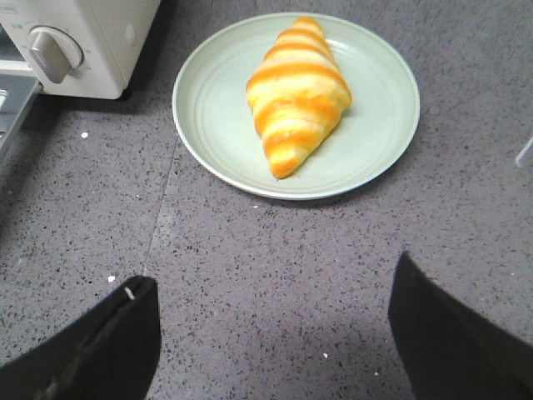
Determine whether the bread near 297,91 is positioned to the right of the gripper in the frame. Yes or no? Yes.
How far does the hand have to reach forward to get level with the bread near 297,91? 21.4 centimetres.
